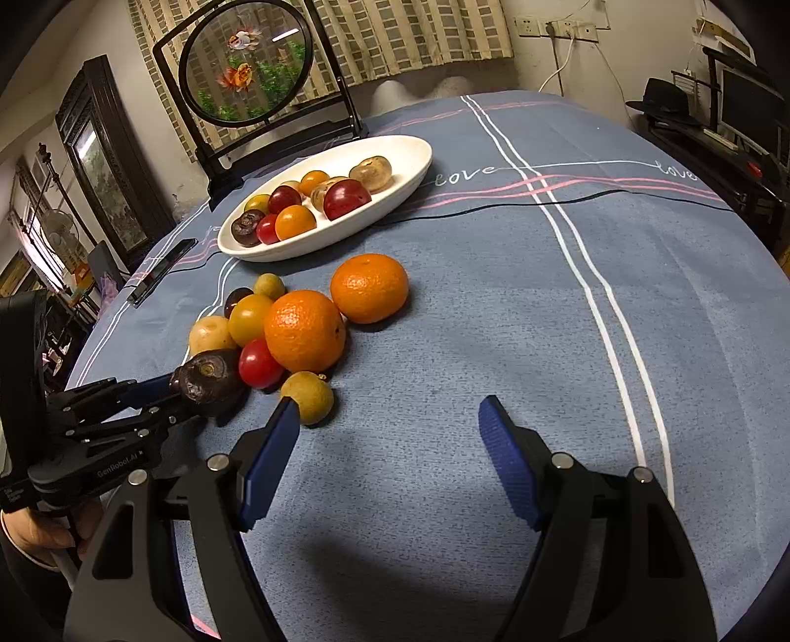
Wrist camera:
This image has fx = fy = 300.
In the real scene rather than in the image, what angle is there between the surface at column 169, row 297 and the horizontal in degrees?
0

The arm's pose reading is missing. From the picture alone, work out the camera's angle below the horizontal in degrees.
46

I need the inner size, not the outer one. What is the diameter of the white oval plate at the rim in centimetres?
24.4

